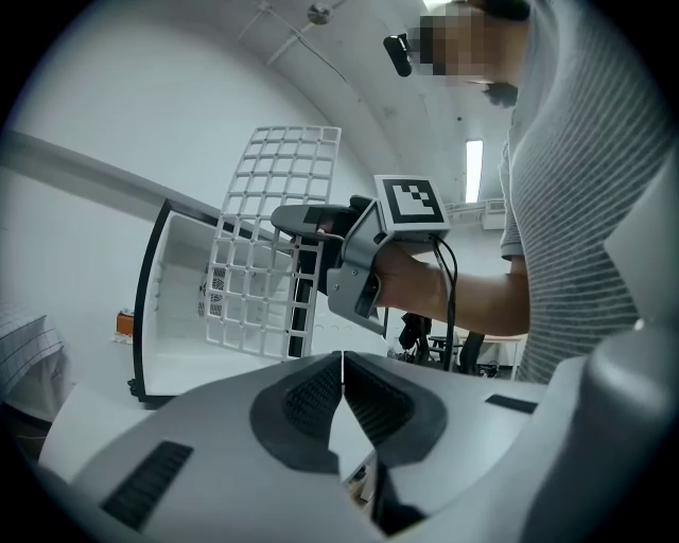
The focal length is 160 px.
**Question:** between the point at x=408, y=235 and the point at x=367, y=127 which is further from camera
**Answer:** The point at x=367, y=127

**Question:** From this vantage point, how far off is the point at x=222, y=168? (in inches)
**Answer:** 28.6 inches

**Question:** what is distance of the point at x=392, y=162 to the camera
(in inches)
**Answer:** 78.6 inches

